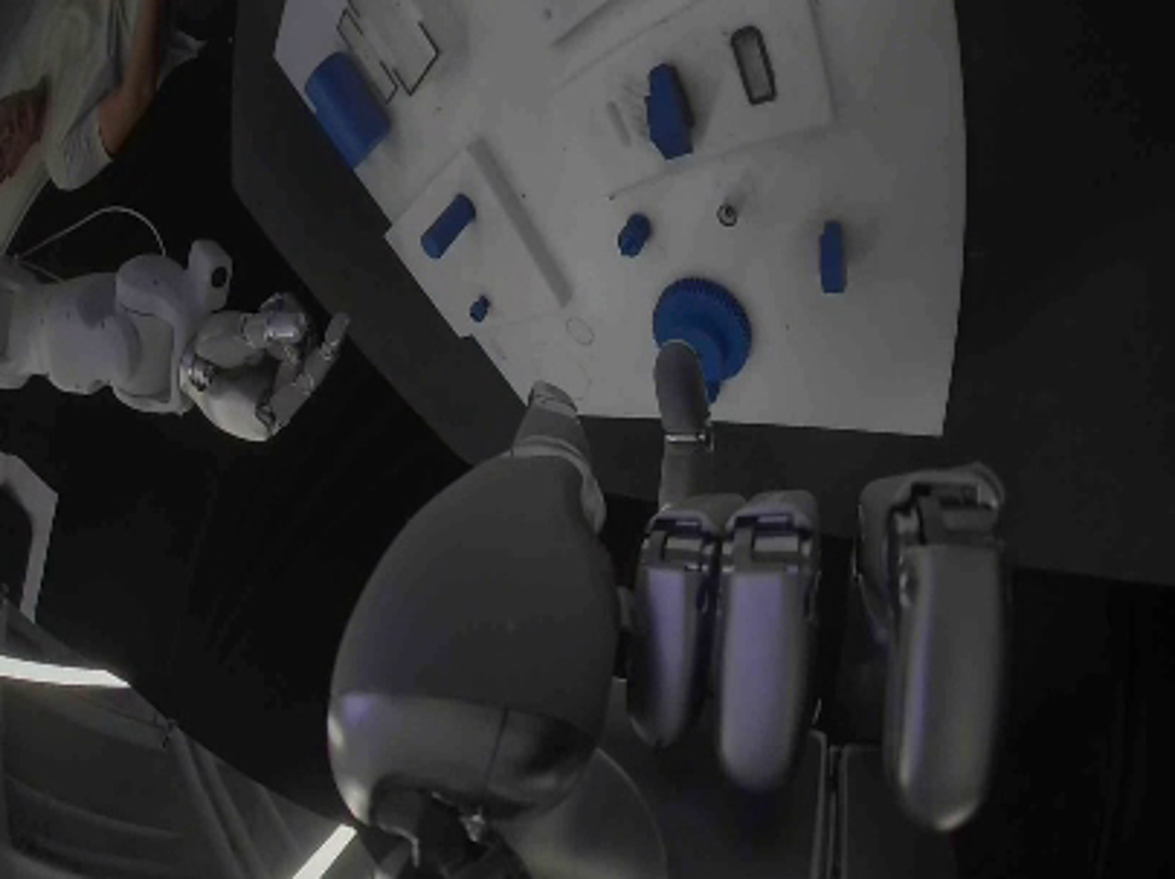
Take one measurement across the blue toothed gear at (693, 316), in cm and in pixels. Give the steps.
True span ≈ 5.6 cm
Opposite edges: (667, 289), (741, 367)
Apparent span = √((741 − 667)² + (367 − 289)²) = 108 px
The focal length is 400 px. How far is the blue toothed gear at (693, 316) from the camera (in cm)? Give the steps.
Depth = focal length × true span / apparent span = 400 × 5.6 / 108 = 20.7 cm
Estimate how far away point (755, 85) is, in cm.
11.9
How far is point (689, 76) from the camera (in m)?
0.127
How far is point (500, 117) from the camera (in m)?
0.182
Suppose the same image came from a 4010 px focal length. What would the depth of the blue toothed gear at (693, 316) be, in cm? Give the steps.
Depth = focal length × true span / apparent span = 4010 × 5.6 / 108 = 207.9 cm
